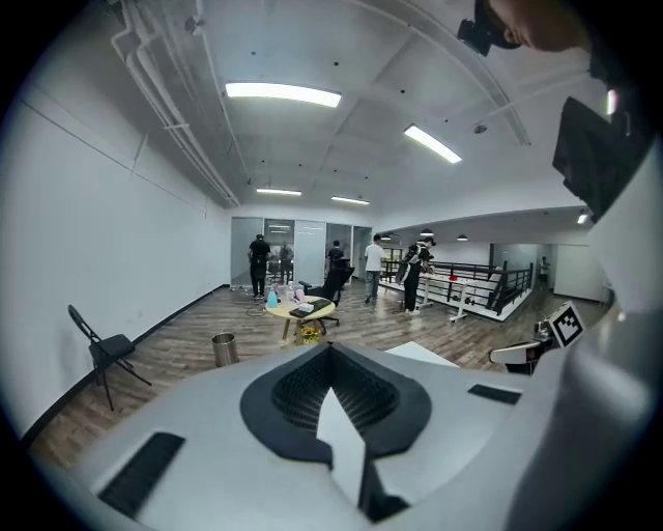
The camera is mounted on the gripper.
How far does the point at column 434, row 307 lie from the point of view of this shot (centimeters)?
324.4

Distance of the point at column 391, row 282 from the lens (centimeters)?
558.4

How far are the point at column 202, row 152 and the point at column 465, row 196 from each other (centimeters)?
521.3

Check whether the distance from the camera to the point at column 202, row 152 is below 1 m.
no

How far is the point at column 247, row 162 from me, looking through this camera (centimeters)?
363.8

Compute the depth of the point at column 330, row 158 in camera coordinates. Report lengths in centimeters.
374.1

